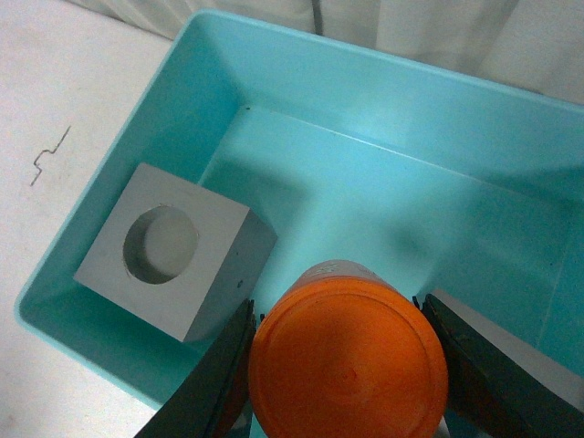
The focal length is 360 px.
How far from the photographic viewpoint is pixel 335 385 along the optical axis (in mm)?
81

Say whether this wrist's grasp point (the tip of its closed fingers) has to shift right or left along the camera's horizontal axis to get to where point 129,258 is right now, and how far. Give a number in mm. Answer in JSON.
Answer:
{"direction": "left", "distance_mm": 115}

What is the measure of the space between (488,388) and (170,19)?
39.4cm

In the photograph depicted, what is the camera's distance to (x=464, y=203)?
0.290m

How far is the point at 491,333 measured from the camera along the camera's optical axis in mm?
189

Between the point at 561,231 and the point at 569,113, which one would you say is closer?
the point at 569,113

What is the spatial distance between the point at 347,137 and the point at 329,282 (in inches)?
10.27

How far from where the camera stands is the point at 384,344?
3.18 inches

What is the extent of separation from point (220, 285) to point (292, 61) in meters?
0.165

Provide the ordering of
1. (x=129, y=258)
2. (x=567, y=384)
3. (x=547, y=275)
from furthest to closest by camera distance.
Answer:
(x=547, y=275)
(x=129, y=258)
(x=567, y=384)

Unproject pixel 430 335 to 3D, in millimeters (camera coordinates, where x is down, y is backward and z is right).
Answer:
(24, -79, 30)

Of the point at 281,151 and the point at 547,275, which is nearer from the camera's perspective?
the point at 547,275

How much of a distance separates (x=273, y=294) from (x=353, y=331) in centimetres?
21.6

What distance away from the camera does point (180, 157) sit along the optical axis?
0.975 ft

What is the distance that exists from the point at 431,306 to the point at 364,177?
0.232 m

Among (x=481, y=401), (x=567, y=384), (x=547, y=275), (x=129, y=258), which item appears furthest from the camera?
(x=547, y=275)

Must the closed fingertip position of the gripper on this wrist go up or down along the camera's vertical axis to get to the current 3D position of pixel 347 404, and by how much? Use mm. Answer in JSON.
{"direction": "down", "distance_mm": 18}

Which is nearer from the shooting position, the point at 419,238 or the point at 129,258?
the point at 129,258

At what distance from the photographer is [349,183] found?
1.020ft

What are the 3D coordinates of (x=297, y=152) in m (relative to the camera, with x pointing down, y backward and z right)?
(-0.063, -0.327, 0.004)

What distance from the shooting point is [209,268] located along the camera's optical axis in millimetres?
221

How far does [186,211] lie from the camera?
0.236m

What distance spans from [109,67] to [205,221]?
0.918 ft

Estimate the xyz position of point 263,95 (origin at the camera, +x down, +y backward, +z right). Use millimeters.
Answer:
(-115, -325, -26)

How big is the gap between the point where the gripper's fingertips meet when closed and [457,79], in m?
0.175

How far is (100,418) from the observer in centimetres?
28.9

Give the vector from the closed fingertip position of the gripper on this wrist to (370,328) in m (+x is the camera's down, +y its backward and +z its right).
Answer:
(0.001, 0.020, 0.009)
